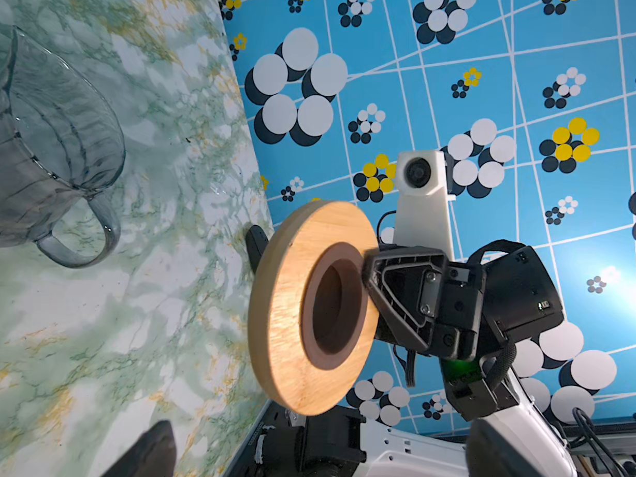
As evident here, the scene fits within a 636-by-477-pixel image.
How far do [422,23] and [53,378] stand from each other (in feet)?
2.46

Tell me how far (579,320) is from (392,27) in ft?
2.13

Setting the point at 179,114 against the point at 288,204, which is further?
the point at 288,204

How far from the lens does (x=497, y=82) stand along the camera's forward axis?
654 millimetres

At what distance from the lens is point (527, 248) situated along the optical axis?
0.29 meters

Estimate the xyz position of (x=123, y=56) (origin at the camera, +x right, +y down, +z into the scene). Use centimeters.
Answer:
(-22.6, -19.8, 40.4)

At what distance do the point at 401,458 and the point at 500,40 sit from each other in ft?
2.23

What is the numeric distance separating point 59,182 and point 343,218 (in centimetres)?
16.4

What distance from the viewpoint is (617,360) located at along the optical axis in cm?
67.4

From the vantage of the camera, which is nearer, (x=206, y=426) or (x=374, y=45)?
(x=206, y=426)

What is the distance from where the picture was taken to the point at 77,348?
28.6 centimetres

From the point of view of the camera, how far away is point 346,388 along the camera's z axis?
18.8 centimetres

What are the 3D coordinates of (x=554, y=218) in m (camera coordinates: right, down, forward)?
(0.454, -0.035, 0.664)

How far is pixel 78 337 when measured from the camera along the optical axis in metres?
0.29

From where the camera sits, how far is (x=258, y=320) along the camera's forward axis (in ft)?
0.46

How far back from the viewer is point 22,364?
24.6 centimetres

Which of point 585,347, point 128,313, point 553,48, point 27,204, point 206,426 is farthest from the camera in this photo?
point 585,347

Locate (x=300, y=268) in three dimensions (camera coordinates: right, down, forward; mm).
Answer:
(-7, 12, 149)

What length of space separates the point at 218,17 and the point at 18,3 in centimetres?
44.3

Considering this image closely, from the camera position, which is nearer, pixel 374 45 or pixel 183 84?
pixel 183 84

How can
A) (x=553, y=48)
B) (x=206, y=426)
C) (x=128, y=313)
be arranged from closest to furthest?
(x=128, y=313) → (x=206, y=426) → (x=553, y=48)

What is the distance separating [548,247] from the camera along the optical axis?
2.210ft

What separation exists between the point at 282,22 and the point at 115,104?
471 millimetres
